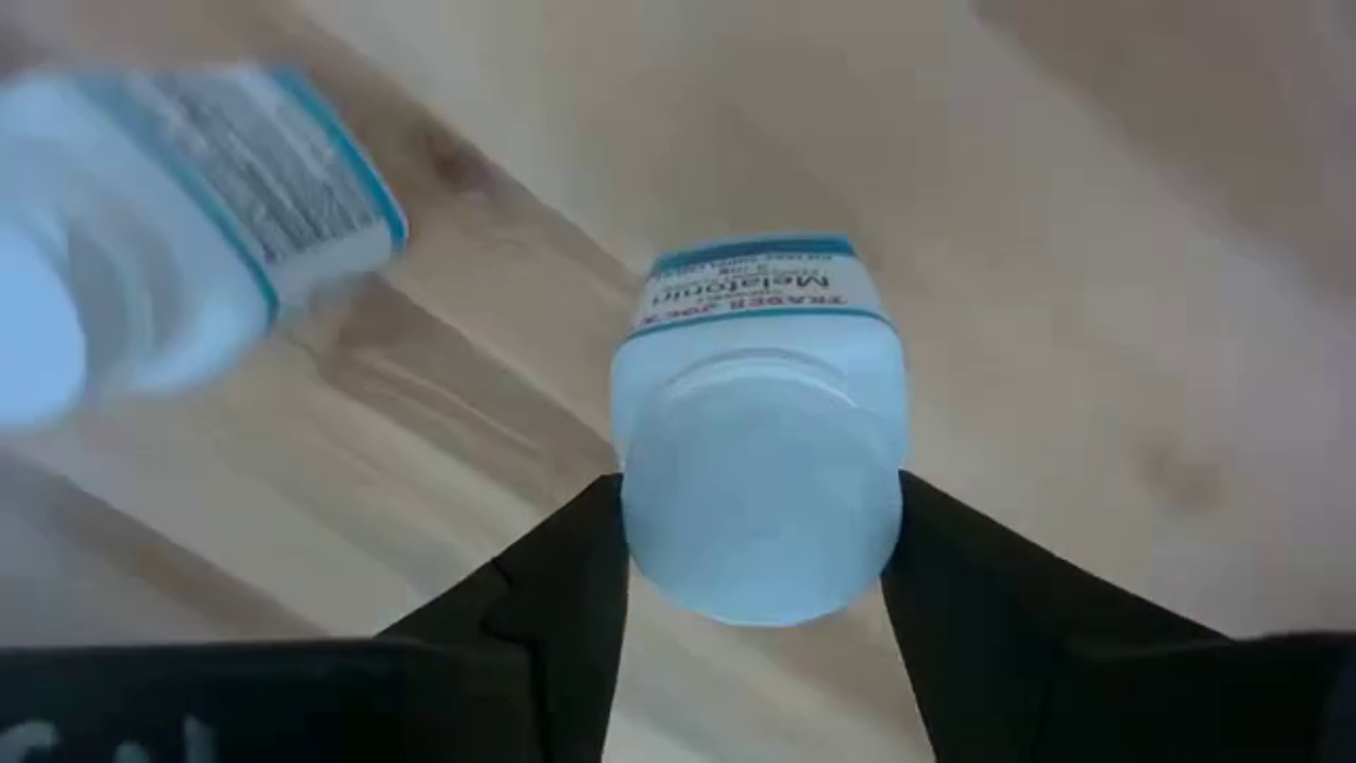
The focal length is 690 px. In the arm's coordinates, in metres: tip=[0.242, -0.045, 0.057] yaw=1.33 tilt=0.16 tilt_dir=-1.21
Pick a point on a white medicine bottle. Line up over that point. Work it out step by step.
White medicine bottle: at (761, 477)
Spot straight below the gripper: (748, 507)
Offset right in the image ≈ 0.002 m
Offset up in the image ≈ 0.017 m
Image right, in the arm's axes = (cos(yaw), sin(yaw)) = (cos(1.33), sin(1.33)) = (0.238, 0.971)
Image up, in the arm's axes = (-sin(yaw), cos(yaw)) = (-0.971, 0.238)
Move = offset right × image right + offset up × image up = 0.002 × (0.238, 0.971) + 0.017 × (-0.971, 0.238) = (-0.016, 0.006) m
New position = tip + move = (0.242, -0.045) + (-0.016, 0.006) = (0.226, -0.039) m
Length of the move = √((-0.016)² + 0.006²) = 0.017 m
Lined up already (within 0.02 m)? 0.017 < 0.02, so yes
